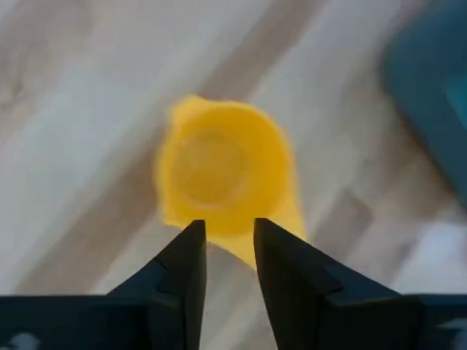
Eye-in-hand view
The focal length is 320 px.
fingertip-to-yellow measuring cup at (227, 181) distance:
9.3 centimetres
